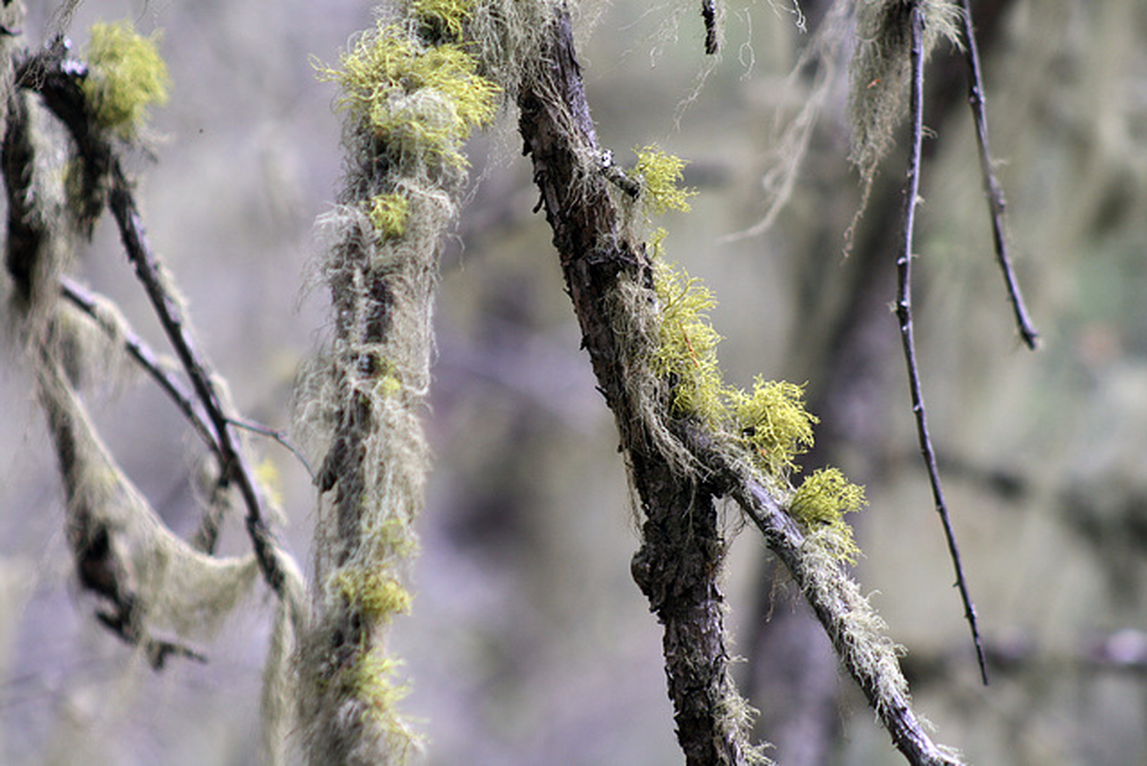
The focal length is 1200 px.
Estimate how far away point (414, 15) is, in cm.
45.6
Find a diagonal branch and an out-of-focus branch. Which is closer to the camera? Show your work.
Diagonal branch: at (162, 298), depth ≈ 58.5 cm
Out-of-focus branch: at (140, 356), depth ≈ 66.2 cm
Comparison: 58.5 < 66.2
Closer: diagonal branch
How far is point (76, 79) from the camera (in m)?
0.563
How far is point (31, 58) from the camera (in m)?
0.544
